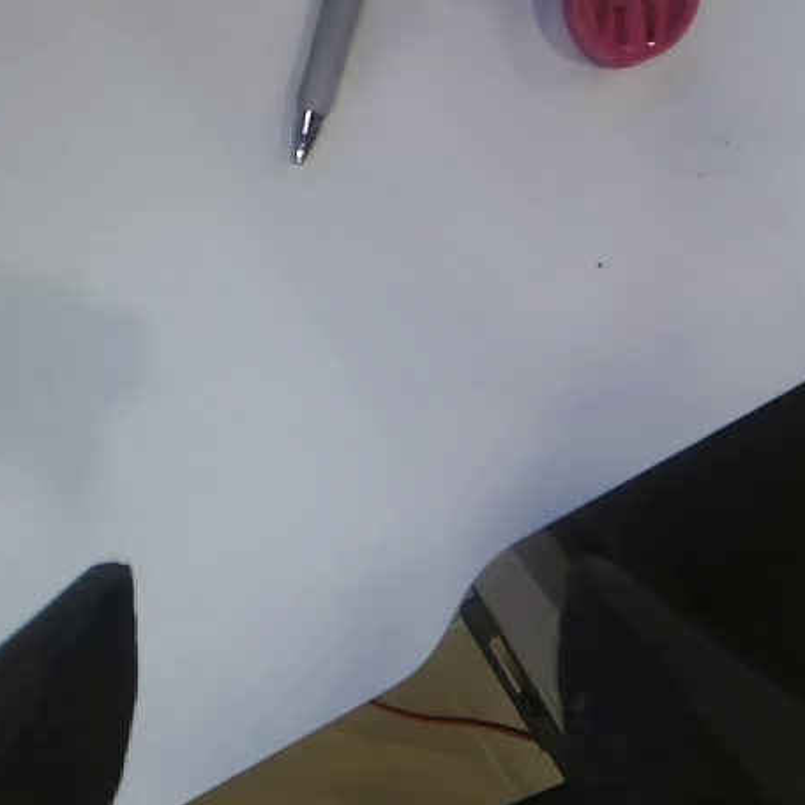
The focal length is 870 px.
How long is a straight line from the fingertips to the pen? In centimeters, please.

19.5

